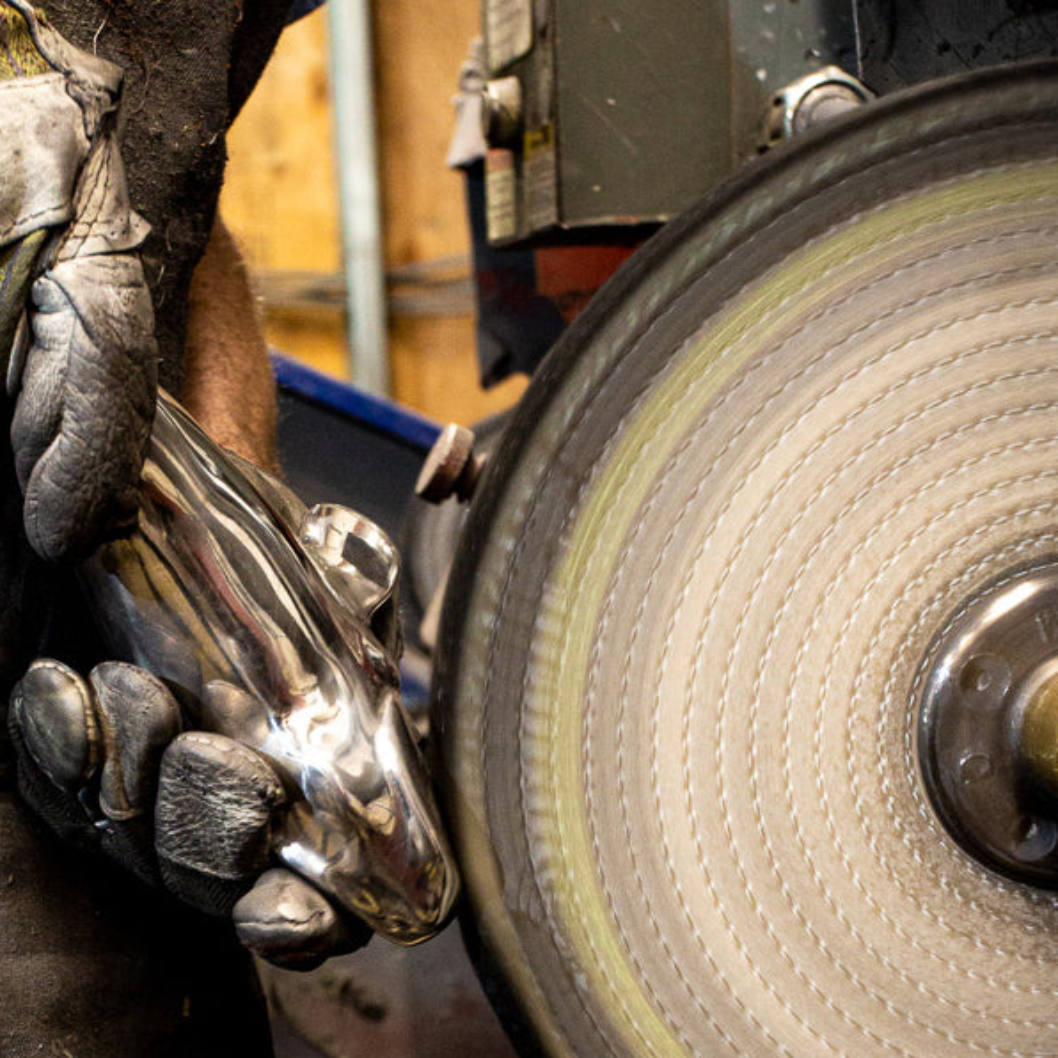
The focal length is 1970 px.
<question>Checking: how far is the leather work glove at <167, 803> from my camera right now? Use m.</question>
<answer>I'd estimate 0.515 m.</answer>
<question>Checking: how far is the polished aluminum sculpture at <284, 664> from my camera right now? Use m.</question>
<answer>I'd estimate 0.521 m.</answer>
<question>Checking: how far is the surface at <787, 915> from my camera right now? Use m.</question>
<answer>I'd estimate 0.558 m.</answer>
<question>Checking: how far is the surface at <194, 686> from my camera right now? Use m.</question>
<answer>I'd estimate 0.524 m.</answer>
